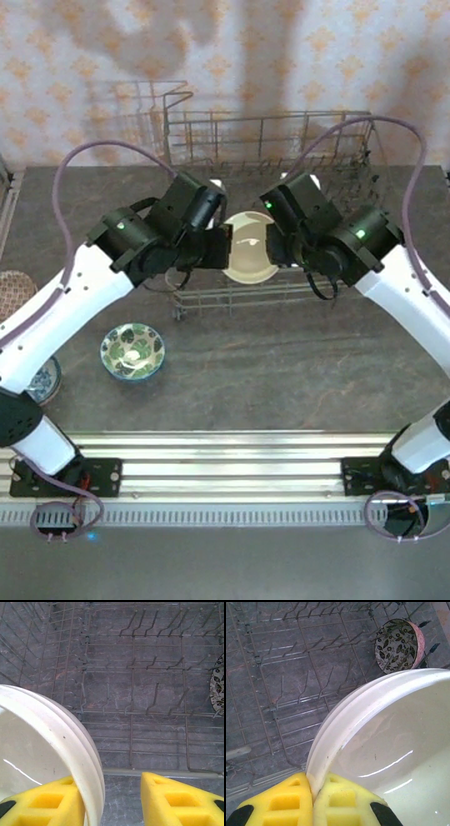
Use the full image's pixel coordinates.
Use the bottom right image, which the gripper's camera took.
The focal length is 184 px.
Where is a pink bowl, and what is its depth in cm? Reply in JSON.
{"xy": [399, 645], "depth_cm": 42.2}
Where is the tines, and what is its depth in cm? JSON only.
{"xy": [306, 688], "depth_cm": 40.9}
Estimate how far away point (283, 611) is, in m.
0.440
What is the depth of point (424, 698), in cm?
11.0
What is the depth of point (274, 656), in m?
0.408
